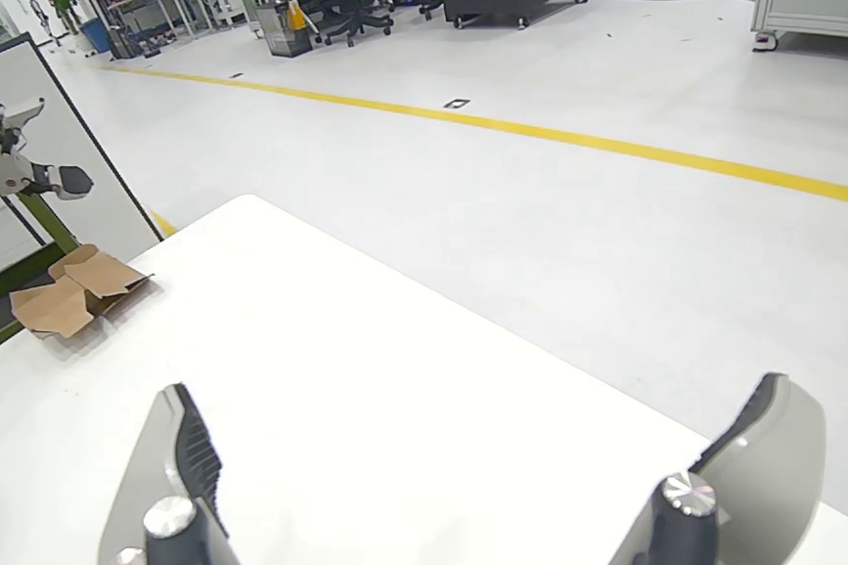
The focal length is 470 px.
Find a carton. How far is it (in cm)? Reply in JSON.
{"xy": [88, 279], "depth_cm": 56.2}
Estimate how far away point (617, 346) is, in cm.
120.6
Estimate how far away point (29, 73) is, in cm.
113.3
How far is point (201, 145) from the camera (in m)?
2.35
